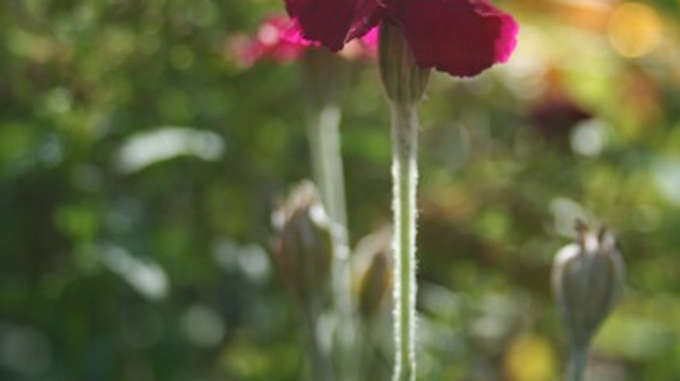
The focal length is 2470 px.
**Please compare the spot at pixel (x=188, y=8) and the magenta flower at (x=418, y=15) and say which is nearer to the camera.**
The magenta flower at (x=418, y=15)

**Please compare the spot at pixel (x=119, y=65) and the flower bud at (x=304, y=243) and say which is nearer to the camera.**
The flower bud at (x=304, y=243)

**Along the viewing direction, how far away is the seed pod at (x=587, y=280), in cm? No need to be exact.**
About 35 centimetres

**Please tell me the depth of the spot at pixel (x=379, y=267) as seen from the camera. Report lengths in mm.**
About 395 millimetres

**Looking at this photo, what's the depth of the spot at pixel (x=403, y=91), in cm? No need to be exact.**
About 34 centimetres

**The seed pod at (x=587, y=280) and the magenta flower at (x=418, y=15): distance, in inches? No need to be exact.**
About 2 inches

